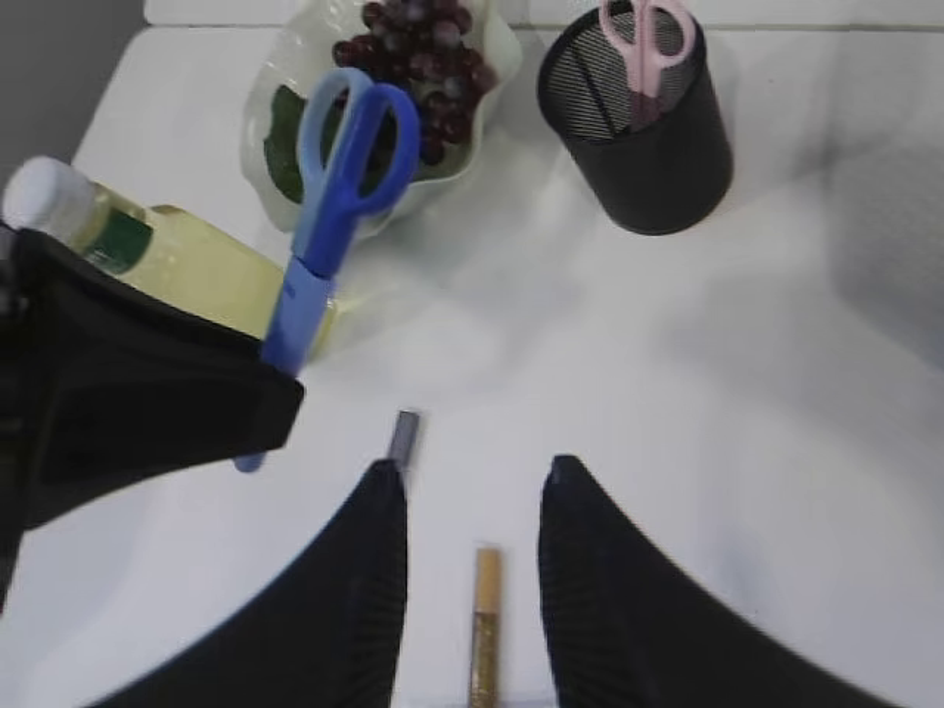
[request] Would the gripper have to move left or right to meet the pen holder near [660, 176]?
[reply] Horizontally, the pen holder near [660, 176] is offset from the gripper to the right.
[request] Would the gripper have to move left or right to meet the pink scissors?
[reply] Horizontally, the pink scissors is offset from the gripper to the right.
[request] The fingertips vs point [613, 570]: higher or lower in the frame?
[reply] The fingertips are higher in the frame.
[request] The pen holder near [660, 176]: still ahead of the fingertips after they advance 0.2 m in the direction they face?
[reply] yes
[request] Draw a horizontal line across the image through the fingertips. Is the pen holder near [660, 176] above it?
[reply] Yes.
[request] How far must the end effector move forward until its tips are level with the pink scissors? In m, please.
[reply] Counting only the direction the gripper points, the pink scissors is ahead of the jaw tips by 0.28 m.
